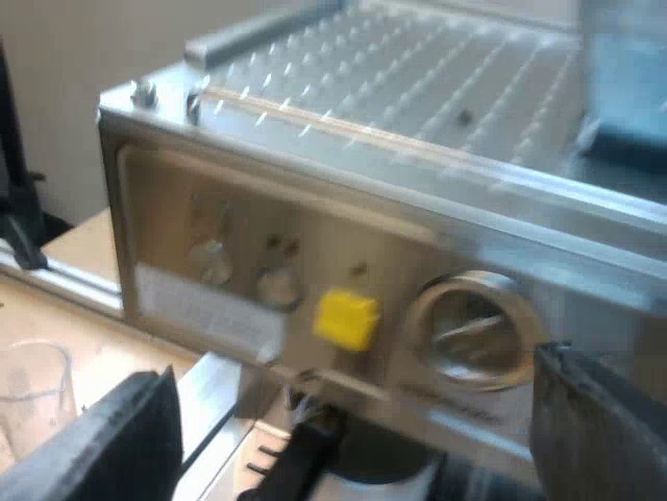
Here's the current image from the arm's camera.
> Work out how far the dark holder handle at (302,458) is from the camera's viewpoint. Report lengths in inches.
11.4 inches from the camera.
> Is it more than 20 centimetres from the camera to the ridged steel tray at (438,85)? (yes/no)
Yes
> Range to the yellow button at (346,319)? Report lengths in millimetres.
Roughly 235 millimetres from the viewpoint.
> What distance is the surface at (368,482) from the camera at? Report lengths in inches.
Looks like 12.7 inches.
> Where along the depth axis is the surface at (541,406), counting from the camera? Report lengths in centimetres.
About 10.9 centimetres from the camera.
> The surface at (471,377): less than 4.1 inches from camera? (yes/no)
No
